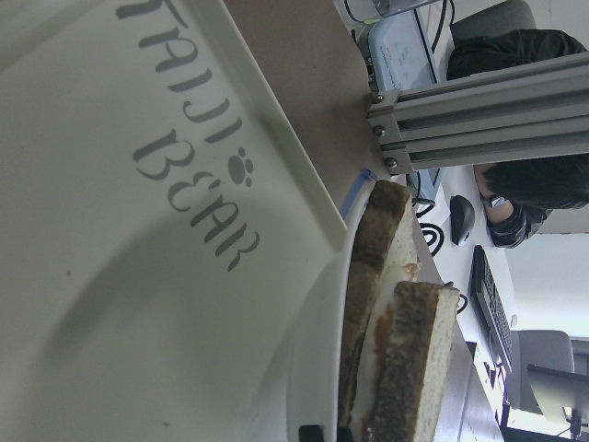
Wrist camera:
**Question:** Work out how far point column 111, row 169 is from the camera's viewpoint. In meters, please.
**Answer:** That's 0.16 meters.

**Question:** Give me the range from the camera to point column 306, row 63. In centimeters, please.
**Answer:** Approximately 28 centimeters.

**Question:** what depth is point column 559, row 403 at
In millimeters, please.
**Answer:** That's 905 millimeters.

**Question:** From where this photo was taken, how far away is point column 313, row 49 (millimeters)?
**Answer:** 285 millimeters.

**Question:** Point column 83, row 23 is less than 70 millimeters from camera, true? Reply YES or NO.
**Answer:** NO

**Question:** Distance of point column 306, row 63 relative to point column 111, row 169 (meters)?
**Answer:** It comes to 0.16 meters.

